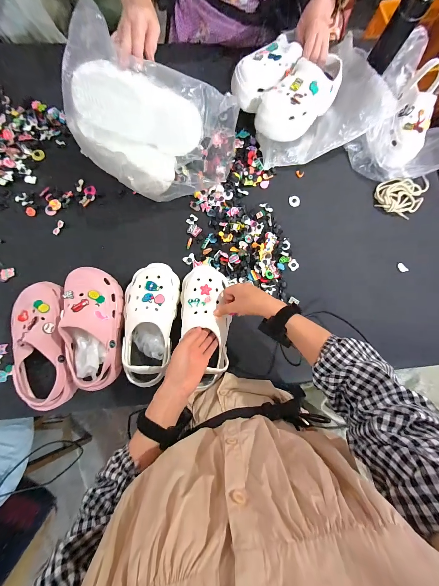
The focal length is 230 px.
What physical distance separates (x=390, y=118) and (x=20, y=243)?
37.99 inches

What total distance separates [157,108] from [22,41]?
2.613 ft

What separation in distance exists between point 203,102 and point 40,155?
453 millimetres

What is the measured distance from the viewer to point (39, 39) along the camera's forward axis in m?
0.82

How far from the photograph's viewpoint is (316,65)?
0.51 m

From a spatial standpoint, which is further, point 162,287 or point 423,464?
point 162,287

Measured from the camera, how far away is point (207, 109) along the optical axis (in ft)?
1.50

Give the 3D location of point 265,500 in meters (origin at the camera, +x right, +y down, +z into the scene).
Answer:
(0.042, 0.188, 0.210)

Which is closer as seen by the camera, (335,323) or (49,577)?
(49,577)

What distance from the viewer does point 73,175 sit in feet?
1.96

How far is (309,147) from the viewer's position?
626 mm

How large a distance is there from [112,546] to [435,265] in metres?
0.87

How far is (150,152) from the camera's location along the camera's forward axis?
51.5 centimetres

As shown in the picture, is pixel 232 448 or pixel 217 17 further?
pixel 217 17

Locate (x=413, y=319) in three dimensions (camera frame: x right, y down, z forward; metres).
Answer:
(0.566, 0.076, 0.675)

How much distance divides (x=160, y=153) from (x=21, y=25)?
792 millimetres

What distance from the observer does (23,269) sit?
55.7 centimetres

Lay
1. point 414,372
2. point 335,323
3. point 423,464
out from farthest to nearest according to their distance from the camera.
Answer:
point 414,372
point 335,323
point 423,464

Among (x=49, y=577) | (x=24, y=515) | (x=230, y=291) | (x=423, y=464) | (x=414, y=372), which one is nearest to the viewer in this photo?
(x=423, y=464)

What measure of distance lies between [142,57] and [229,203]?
31.7 centimetres

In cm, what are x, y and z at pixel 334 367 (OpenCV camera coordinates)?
(16.0, 10.4, 32.4)

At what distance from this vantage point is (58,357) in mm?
462

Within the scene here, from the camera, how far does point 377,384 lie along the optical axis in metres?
0.29
